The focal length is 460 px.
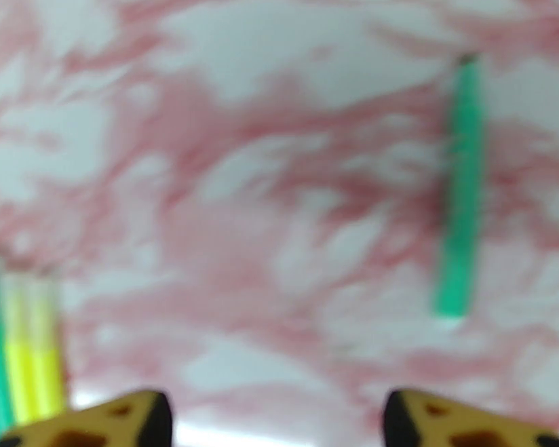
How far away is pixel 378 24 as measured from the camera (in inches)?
7.63

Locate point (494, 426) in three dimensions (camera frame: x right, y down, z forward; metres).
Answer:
(0.041, 0.039, 0.072)

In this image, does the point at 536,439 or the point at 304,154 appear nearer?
the point at 536,439

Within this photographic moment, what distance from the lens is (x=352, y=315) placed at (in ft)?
0.641

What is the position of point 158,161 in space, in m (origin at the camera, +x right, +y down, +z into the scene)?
(-0.056, -0.028, 0.203)

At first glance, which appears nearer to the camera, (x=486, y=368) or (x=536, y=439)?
(x=536, y=439)

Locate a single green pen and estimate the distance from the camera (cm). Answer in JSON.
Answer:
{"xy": [461, 186], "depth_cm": 18.1}

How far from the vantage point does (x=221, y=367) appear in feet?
0.659

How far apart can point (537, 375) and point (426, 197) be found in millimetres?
109

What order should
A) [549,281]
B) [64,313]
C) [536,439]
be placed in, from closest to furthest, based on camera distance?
1. [536,439]
2. [549,281]
3. [64,313]

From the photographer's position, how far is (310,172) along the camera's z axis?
0.197 meters

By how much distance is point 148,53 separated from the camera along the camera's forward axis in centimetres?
20.4

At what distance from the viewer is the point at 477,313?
0.625 ft

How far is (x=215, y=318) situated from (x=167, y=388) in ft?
0.147

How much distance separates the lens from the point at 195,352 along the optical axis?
0.662 ft

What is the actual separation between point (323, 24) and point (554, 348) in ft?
0.638

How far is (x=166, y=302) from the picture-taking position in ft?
0.666

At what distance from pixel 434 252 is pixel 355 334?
5.0 centimetres
